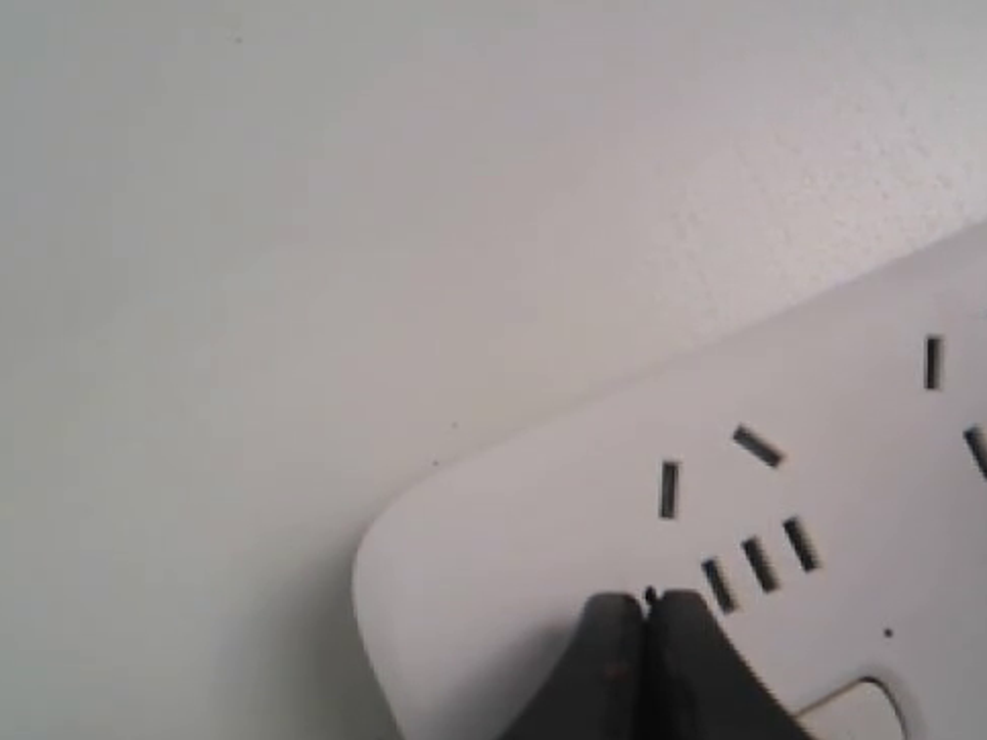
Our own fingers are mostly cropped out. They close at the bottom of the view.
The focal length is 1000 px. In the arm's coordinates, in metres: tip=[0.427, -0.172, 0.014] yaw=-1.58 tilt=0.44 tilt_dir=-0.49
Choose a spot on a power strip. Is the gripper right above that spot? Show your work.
Power strip: at (965, 495)
Spot straight below the gripper: (590, 652)
Gap right in the picture ≈ 0.048 m
Gap up in the picture ≈ 0.025 m
Picture right, in the arm's axes = (cos(yaw), sin(yaw)) = (cos(-1.58), sin(-1.58)) = (-0.009, -1.000)
Picture up, in the arm's axes = (-sin(yaw), cos(yaw)) = (1.000, -0.009)
Move = gap right × picture right + gap up × picture up = 0.048 × (-0.009, -1.000) + 0.025 × (1.000, -0.009) = (0.025, -0.048) m
Target = tip + move = (0.427, -0.172) + (0.025, -0.048) = (0.452, -0.220) m
Length of the move = √(0.025² + (-0.048)²) = 0.054 m
Lined up (within 0.02 m)? 0.054 ≥ 0.02, so no
